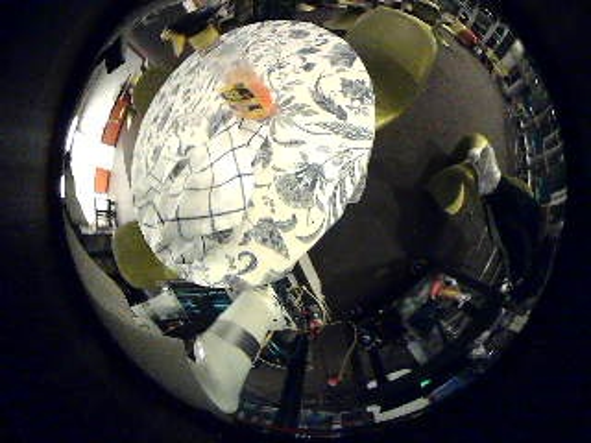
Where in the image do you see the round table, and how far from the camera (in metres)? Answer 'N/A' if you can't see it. (324, 111), 0.253 m
